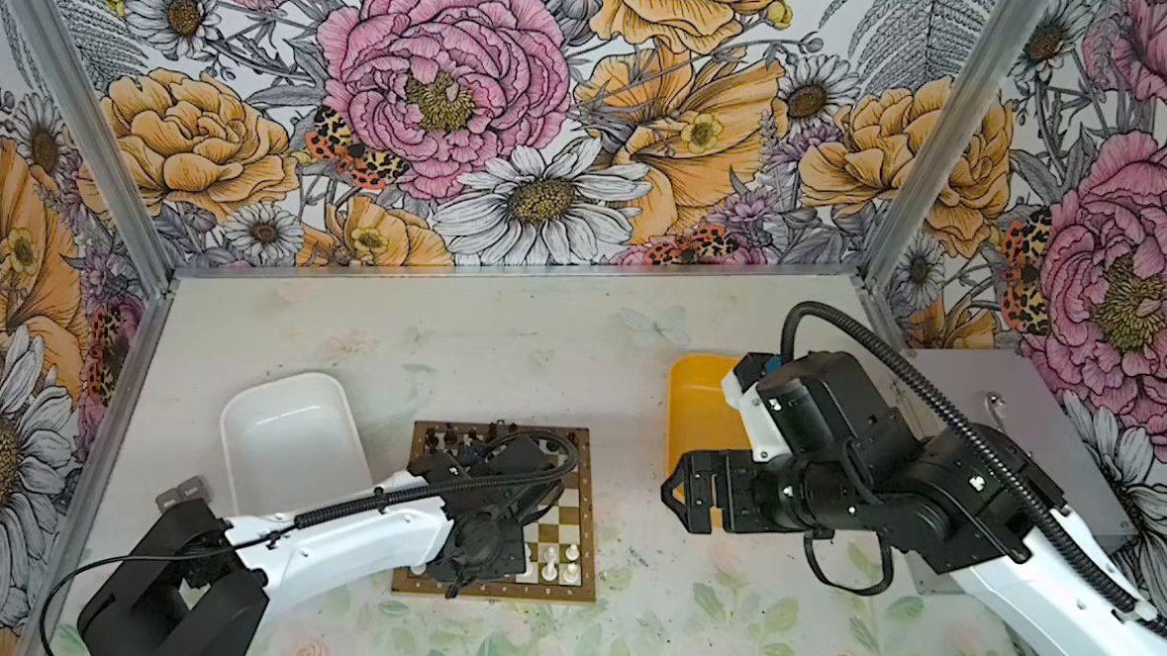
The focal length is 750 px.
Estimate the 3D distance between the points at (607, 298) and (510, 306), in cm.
15.8
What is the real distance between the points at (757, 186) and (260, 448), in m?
0.838
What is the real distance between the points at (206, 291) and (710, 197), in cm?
83.2
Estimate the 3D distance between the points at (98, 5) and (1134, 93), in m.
1.193
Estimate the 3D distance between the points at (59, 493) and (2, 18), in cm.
59.6
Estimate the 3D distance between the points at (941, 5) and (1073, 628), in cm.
83.5
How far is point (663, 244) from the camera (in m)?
1.269
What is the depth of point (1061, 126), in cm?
89.3
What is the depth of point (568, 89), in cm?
104.3
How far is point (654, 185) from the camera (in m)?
1.167
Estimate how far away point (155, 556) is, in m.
0.476
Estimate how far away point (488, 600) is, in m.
0.886
